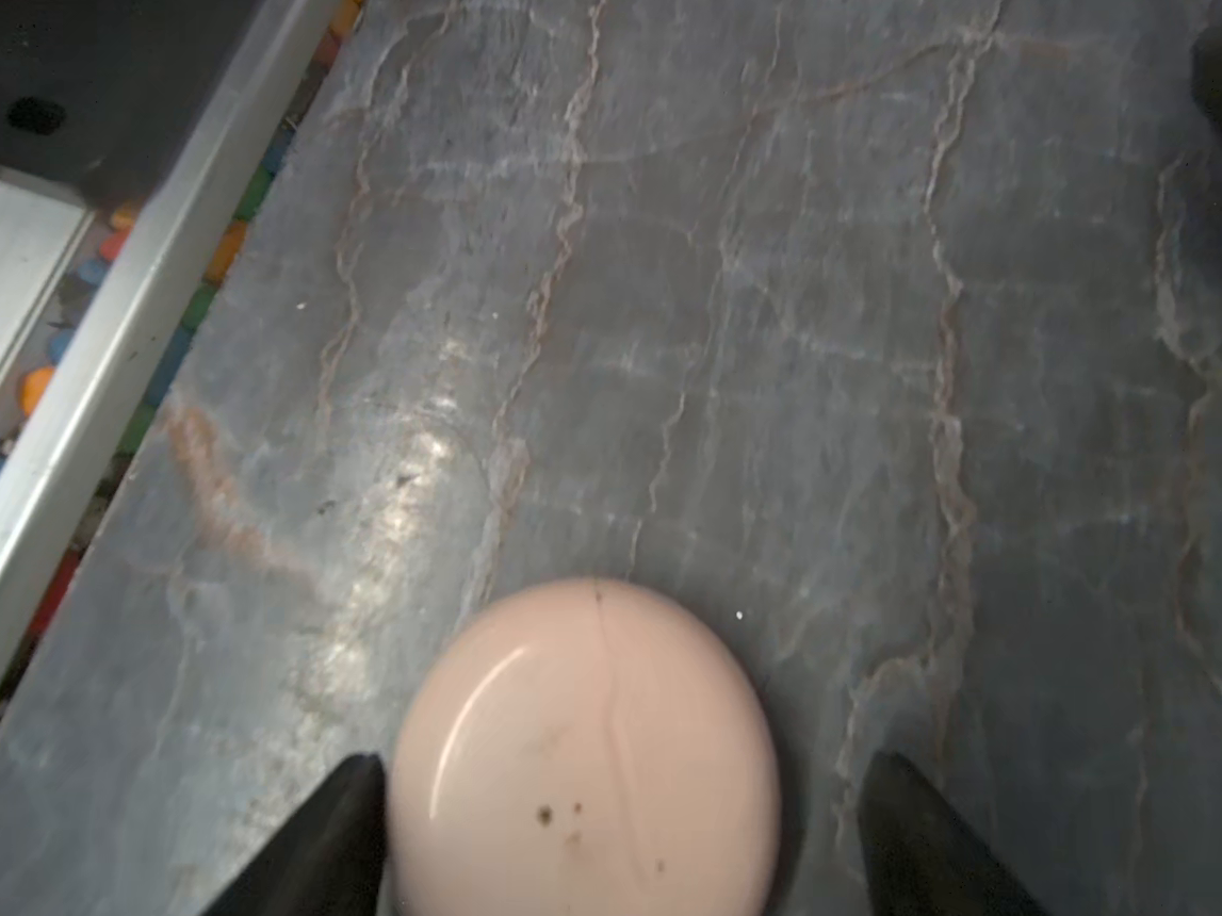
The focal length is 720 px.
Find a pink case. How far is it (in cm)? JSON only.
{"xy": [588, 812], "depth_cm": 8.4}
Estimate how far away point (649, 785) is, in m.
0.085
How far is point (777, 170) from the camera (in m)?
0.130
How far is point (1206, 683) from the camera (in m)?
0.104
